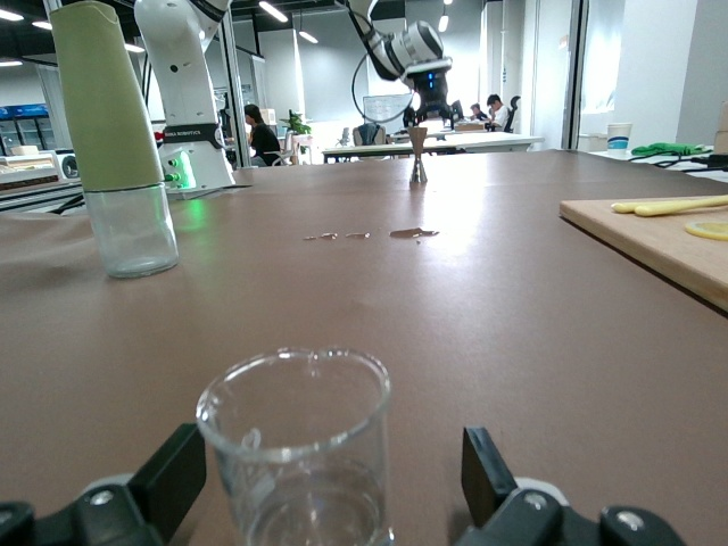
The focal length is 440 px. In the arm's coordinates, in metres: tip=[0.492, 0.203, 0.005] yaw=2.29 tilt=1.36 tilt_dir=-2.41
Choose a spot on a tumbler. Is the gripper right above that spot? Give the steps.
Tumbler: pixel (298, 456)
Spot straight below the gripper: (341, 466)
Offset right in the picture ~ -0.010 m
Offset up in the picture ~ -0.023 m, after correcting for the viewing angle (in raw pixels, the point is above the landing spot)
Picture right, in the arm's axes = (cos(yaw), sin(yaw)) = (cos(2.29), sin(2.29)) = (-0.659, 0.752)
Picture up, in the arm's axes = (-sin(yaw), cos(yaw)) = (-0.752, -0.659)
Move = offset right * picture right + offset up * picture up = -0.010 * (-0.659, 0.752) + (-0.023) * (-0.752, -0.659) = (0.024, 0.008) m
Goal = tip + move = (0.492, 0.203) + (0.024, 0.008) = (0.516, 0.211) m
Length of the move = sqrt(0.024**2 + 0.008**2) = 0.025 m
Lined up (within 0.02 m)? 0.025 >= 0.02, so no
